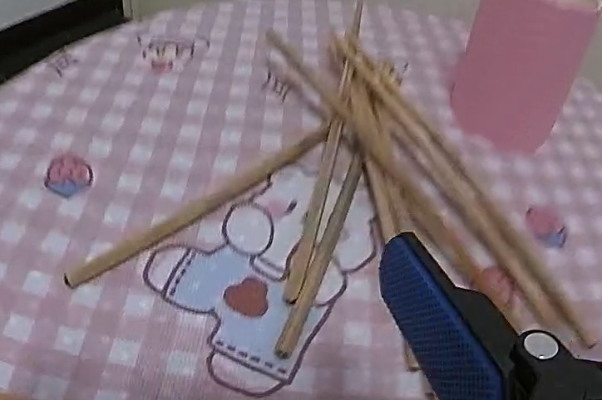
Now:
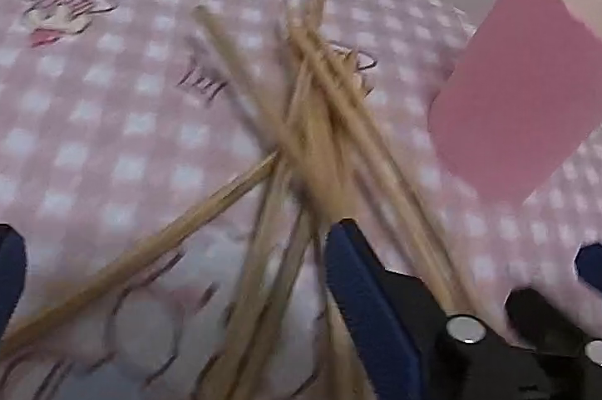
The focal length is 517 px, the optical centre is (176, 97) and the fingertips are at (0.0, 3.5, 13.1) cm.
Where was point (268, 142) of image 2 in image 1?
[326, 116]
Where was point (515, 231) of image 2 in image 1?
[529, 168]
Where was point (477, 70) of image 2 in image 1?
[477, 54]
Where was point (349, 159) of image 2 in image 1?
[387, 124]
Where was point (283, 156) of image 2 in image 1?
[336, 118]
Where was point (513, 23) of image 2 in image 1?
[494, 14]
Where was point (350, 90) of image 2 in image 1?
[384, 79]
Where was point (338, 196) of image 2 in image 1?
[378, 144]
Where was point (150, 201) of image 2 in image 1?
[246, 155]
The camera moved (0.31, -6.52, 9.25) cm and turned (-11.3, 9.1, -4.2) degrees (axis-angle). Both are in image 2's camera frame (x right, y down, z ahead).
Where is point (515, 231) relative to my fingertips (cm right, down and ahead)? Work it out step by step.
Match in image 1: (529, 168)
Lens distortion: large, but it has little effect on this depth
With the camera's turn undone = (529, 168) rotated by (11.3, -9.1, 4.2) degrees = (415, 84)
Shift in y = 84 - 231 = -147 px
Pixels from centre = 84 - 97 = -13 px
Depth = (focal length × move down - pixels from centre × move ahead) / shift = (517 × (-6.52) - (-13) × 9.25) / (-147) = (-3370.84 - (-120.25)) / (-147) = -3250.59 / (-147) = 22.1 cm
Right of the camera ≈ 17.8 cm
Down from the camera ≈ 7.1 cm
From the fingertips = (right, down, depth) - fingertips = (17.8, 7.1, 22.1) - (0.0, 3.5, 13.1) = (17.8, 3.6, 9.0) cm
Would closing now pinch that exact spot? no
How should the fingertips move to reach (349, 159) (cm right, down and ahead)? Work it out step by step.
Match in image 1: (387, 124)
Lens distortion: large, but it has little effect on this depth
With the camera's turn undone = (387, 124) rotated by (11.3, -9.1, 4.2) degrees = (298, 34)
Shift in y = 34 - 159 = -125 px
Pixels from centre = 34 - 97 = -63 px
Depth = (focal length × move down - pixels from centre × move ahead) / shift = (517 × (-6.52) - (-63) × 9.25) / (-125) = (-3370.84 - (-582.75)) / (-125) = -2788.09 / (-125) = 22.3 cm
Right of the camera ≈ 7.8 cm
Down from the camera ≈ 2.8 cm
From the fingertips = (right, down, depth) - fingertips = (7.8, 2.8, 22.3) - (0.0, 3.5, 13.1) = (7.8, -0.7, 9.2) cm
Would closing now pinch that exact spot? no
